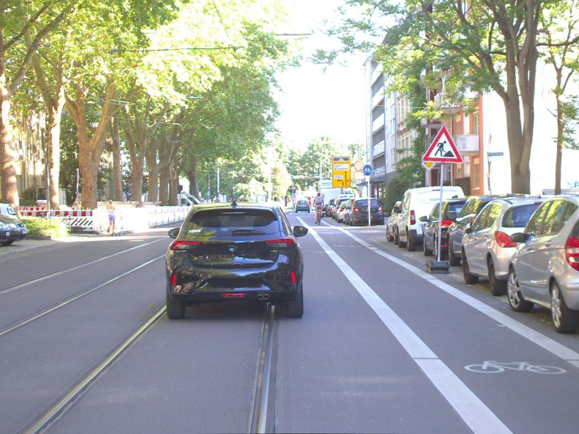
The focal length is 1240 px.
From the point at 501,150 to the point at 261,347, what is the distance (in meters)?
46.7

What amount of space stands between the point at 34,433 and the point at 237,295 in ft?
21.3

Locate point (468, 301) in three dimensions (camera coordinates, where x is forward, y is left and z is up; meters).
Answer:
(18.13, -2.62, -1.23)

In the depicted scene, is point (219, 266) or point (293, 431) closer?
point (293, 431)

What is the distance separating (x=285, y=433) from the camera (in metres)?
7.99

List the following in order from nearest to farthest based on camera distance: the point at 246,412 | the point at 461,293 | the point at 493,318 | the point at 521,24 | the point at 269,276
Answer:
the point at 246,412 → the point at 269,276 → the point at 493,318 → the point at 461,293 → the point at 521,24

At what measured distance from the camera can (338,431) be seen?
804cm

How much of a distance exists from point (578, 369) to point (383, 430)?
144 inches

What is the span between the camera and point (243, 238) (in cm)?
1452

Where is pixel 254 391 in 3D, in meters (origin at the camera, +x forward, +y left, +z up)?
(9.69, 0.27, -1.35)

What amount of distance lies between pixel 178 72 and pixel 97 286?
44.4m

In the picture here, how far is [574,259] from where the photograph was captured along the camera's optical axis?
1372 cm

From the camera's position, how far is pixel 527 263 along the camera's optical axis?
16.3 metres

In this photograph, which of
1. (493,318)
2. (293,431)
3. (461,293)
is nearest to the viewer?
(293,431)

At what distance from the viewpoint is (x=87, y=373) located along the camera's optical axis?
35.4 ft

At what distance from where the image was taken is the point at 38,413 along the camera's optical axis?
882 cm

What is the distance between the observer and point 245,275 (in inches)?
566

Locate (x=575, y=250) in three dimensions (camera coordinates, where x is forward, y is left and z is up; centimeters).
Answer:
(1385, -320, -37)

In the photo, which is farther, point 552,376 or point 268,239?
point 268,239

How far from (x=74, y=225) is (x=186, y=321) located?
37.1 m

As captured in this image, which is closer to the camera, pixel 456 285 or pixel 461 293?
pixel 461 293

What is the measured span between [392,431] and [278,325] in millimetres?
6769

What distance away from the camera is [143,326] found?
579 inches
